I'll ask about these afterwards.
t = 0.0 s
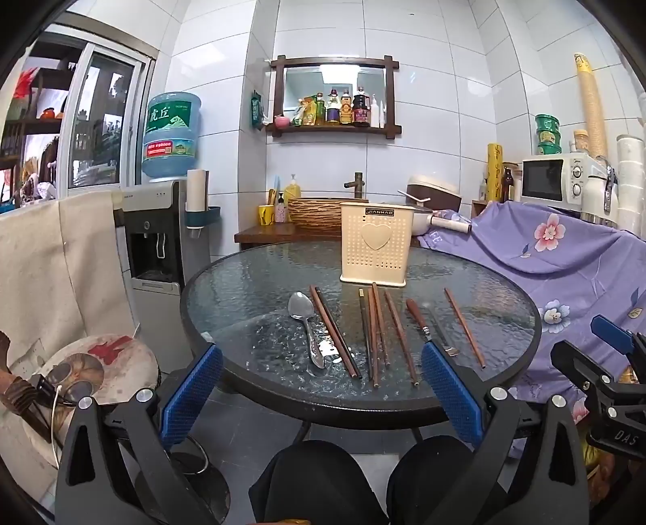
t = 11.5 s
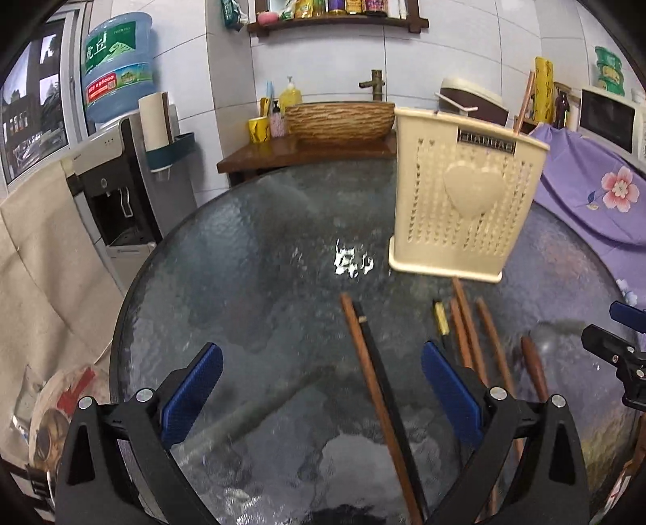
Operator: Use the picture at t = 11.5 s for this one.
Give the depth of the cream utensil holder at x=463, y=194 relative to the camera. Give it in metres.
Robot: 0.176
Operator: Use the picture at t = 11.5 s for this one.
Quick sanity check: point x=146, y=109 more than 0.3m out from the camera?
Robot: Yes
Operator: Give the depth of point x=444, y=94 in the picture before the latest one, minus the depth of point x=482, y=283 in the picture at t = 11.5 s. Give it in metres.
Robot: 0.887
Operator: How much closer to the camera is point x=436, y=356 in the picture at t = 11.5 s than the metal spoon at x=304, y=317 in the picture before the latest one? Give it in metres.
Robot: 0.260
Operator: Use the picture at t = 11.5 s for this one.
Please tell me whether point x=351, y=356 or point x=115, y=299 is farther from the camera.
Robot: point x=115, y=299
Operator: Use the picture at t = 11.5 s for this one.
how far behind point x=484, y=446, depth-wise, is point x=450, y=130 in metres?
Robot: 0.104
